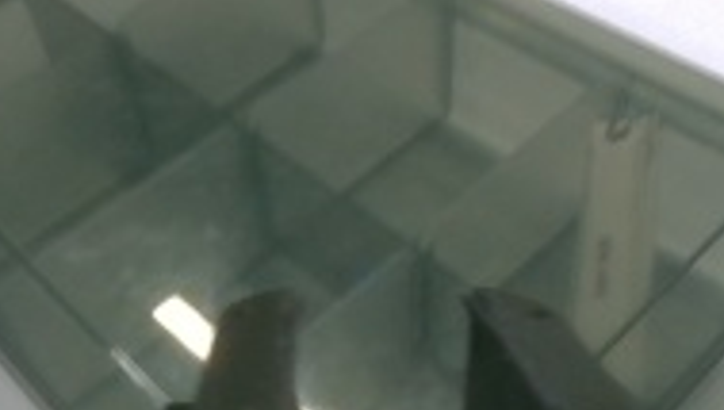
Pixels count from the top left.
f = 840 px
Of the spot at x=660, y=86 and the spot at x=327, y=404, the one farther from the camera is the spot at x=660, y=86.
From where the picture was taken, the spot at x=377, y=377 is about 14.3 centimeters away.
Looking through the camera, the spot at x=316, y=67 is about 18.5 centimeters away.
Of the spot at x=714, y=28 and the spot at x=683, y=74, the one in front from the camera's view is the spot at x=683, y=74.
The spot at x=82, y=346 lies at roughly 13.7 centimeters from the camera.
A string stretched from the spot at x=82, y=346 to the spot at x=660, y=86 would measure 12.2 centimeters.
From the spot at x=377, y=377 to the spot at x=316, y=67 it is 7.4 centimeters.
